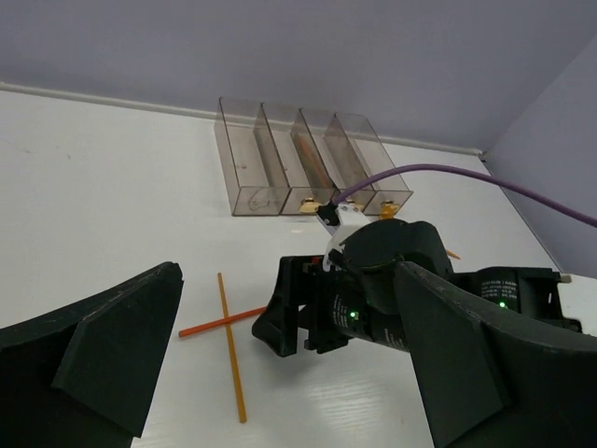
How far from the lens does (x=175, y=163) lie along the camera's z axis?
596 mm

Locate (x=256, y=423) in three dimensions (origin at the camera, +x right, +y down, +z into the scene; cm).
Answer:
(-4.9, 21.2, 39.7)

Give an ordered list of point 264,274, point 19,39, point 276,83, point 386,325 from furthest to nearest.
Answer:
point 276,83
point 19,39
point 264,274
point 386,325

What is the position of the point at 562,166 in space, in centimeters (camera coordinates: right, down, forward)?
(59.9, -14.4, 82.9)

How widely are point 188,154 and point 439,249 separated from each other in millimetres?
477

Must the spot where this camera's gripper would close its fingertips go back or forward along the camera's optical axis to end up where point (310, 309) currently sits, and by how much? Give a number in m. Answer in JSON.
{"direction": "forward", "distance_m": 0.221}

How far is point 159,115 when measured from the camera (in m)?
0.657

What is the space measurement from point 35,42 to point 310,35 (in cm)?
43.9

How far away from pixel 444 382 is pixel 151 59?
0.684 metres

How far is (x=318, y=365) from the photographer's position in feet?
1.516

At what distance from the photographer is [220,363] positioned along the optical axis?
1.392 feet

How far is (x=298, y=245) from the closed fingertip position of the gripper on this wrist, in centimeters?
42.4

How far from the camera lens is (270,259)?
540 millimetres

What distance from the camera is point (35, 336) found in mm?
75

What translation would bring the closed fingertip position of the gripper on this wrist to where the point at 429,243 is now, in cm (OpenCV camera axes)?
(9.9, -0.6, 11.6)

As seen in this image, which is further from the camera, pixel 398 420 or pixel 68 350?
pixel 398 420

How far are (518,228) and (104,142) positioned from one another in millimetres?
848

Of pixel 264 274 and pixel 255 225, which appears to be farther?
pixel 255 225

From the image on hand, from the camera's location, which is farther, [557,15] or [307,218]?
[557,15]

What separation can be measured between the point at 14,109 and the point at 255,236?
1.381 ft

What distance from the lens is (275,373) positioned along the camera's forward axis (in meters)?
0.438

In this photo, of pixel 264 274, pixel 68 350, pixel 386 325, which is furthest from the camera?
pixel 264 274

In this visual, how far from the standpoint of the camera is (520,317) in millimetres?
87

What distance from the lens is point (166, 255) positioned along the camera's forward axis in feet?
1.600

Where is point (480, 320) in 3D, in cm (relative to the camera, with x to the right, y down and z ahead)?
(4.2, 2.1, 8.4)

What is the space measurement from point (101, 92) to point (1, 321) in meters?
0.437

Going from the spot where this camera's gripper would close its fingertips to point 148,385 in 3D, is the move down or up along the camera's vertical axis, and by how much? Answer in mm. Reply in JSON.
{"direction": "down", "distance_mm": 35}
